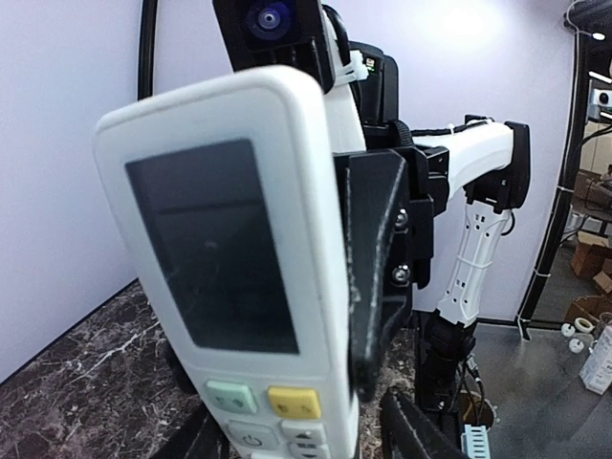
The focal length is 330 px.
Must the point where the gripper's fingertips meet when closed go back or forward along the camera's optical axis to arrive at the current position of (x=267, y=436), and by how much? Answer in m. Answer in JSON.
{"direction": "back", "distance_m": 0.022}

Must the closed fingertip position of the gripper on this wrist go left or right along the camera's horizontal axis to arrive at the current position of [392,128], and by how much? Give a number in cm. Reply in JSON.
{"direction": "right", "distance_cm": 6.1}

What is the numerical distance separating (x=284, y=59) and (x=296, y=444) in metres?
0.118

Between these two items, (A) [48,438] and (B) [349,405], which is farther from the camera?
(A) [48,438]

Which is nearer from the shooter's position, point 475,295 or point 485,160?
point 485,160

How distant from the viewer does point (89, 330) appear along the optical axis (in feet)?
1.940

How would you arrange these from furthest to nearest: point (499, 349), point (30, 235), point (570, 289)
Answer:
point (570, 289), point (499, 349), point (30, 235)

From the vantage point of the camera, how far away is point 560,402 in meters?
0.435

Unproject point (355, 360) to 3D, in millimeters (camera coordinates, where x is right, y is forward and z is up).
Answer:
(11, 57, -24)

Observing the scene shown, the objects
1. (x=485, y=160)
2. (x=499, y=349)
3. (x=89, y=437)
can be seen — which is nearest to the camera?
(x=485, y=160)

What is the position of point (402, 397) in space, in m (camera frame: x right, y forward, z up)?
(0.029, 0.081, -0.046)

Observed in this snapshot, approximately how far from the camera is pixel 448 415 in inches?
17.79

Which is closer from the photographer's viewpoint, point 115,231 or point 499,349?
point 499,349

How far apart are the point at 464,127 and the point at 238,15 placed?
13.07 inches

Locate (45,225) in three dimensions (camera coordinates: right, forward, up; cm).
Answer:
(-51.0, 52.7, 1.1)

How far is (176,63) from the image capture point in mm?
713

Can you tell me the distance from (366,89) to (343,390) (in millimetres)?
172

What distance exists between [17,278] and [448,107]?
911 mm

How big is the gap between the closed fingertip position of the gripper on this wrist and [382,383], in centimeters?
50.9

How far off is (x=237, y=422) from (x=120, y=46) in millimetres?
852

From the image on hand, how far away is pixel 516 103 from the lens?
530mm

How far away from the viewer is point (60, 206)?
563 mm

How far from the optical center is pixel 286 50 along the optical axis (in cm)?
10.1

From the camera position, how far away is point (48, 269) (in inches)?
21.28

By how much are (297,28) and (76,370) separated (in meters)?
0.654

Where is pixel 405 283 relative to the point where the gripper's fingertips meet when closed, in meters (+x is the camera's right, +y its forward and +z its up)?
(0.037, 0.022, 0.035)

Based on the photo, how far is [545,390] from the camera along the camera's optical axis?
470 mm
